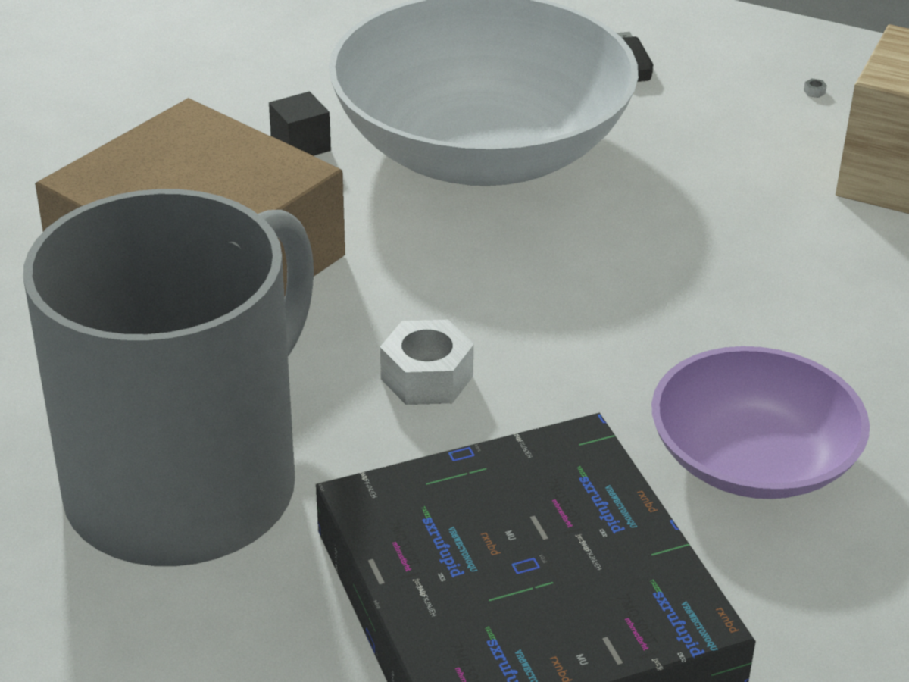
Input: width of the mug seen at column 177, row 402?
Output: I'd say 3.3 inches.
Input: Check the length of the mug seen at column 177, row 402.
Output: close to 5.2 inches
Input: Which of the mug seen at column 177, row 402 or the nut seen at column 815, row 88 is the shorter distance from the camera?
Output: The mug is nearer.
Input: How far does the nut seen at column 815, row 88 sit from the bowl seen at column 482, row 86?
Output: Around 6.5 inches, point to point.
